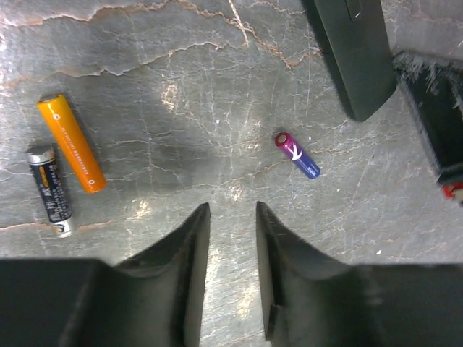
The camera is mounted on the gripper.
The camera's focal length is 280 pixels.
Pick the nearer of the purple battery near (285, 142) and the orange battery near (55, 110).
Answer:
orange battery
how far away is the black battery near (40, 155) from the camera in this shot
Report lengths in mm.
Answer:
111
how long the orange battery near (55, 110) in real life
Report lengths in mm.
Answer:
43
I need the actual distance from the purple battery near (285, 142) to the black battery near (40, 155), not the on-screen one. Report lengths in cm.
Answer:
12.1
